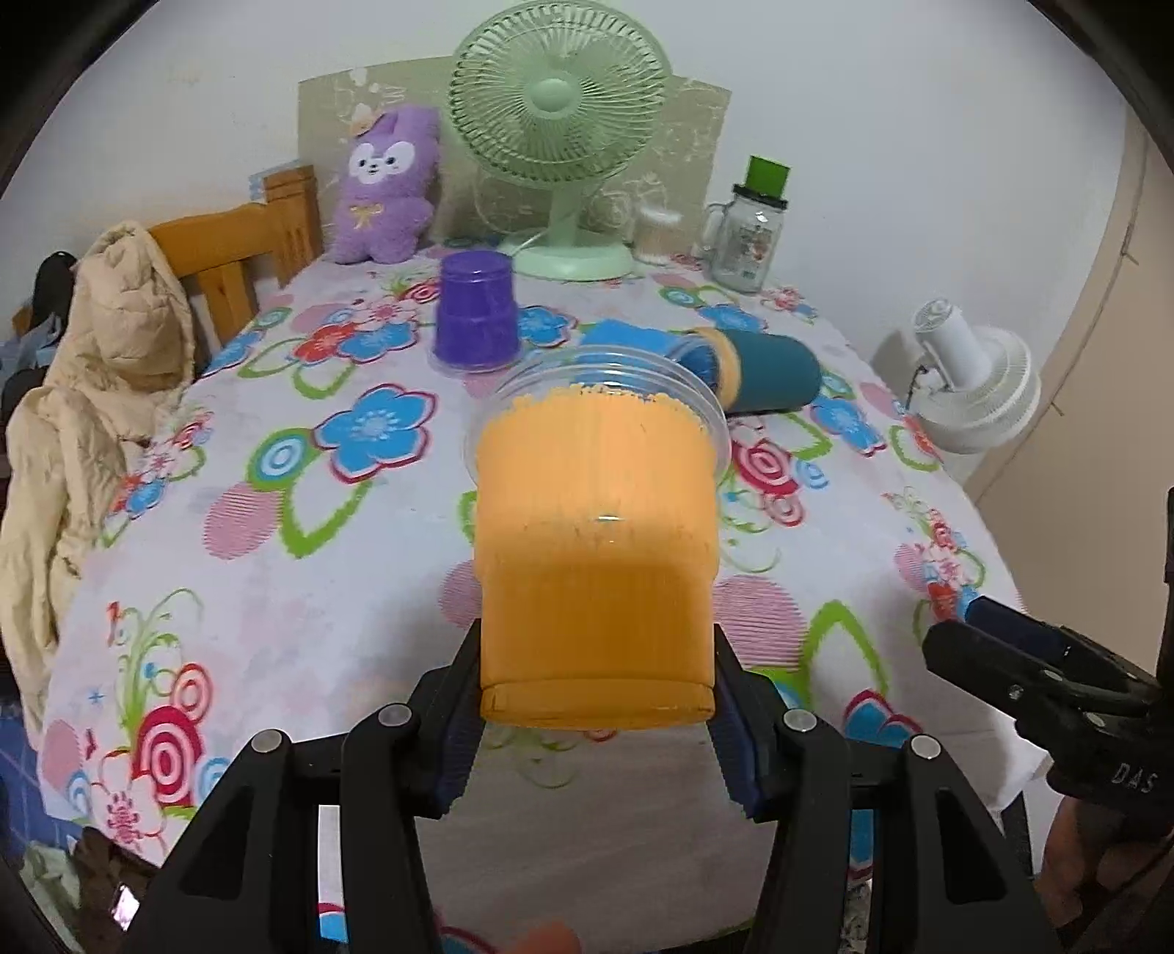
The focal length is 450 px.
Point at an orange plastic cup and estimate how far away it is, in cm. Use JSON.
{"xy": [596, 558], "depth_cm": 8.5}
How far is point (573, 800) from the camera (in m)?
0.148
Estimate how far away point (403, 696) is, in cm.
16.6
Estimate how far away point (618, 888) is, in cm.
12.6
